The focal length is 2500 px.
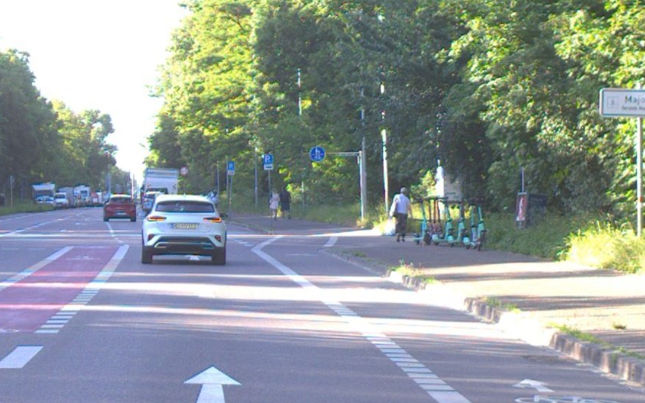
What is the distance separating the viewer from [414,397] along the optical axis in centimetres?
1927

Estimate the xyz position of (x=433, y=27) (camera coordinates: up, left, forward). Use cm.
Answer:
(467, -301, 6781)

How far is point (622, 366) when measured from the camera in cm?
2390

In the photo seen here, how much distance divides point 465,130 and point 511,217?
4.92 metres

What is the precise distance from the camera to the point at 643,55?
48751mm

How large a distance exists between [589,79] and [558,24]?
3.41 m

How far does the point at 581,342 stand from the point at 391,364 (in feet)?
14.0

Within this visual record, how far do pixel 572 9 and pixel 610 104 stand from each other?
13.2 ft

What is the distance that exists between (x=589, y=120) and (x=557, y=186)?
24.6ft

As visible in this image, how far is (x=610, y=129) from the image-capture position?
164 feet

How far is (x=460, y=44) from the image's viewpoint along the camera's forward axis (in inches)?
2640

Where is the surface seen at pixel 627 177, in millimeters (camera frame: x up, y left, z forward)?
(499, -6248, 51743)

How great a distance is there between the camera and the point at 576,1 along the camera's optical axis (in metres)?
54.9

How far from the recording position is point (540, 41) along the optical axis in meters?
55.0

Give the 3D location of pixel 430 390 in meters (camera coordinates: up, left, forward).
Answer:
(-1.50, -0.87, 20.12)

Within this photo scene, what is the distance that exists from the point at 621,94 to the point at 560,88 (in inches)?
275

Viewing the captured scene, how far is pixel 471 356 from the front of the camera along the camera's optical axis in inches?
977

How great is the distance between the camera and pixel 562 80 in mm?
51031
